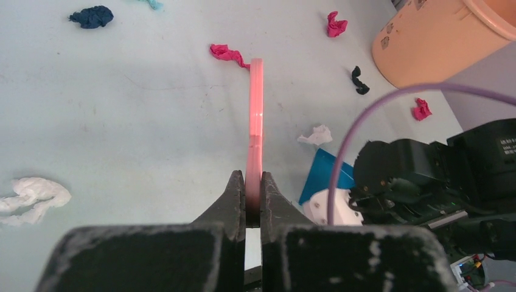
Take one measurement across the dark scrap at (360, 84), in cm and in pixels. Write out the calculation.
Real span ≈ 6.3 cm
Endpoints: (353, 70), (365, 93)
Span in the image = √((365 − 353)² + (93 − 70)²) = 26 px
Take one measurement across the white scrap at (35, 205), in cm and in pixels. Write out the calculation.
Real span ≈ 5.2 cm
Endpoints: (35, 177), (35, 222)
Span in the image = 222 − 177 = 45 px
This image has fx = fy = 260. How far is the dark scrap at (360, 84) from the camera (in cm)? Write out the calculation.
Distance from the camera = focal length × real span / span in the image = 260 × 6.3 / 26 = 63.0 cm
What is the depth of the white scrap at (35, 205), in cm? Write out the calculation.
Distance from the camera = focal length × real span / span in the image = 260 × 5.2 / 45 = 30.0 cm
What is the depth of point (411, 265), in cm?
3.2
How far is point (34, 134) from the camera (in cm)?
33.2
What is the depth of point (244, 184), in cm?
11.8
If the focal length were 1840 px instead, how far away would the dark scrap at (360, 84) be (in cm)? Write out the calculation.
Distance from the camera = focal length × real span / span in the image = 1840 × 6.3 / 26 = 445.8 cm
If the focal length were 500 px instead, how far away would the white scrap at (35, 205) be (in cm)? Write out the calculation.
Distance from the camera = focal length × real span / span in the image = 500 × 5.2 / 45 = 57.8 cm
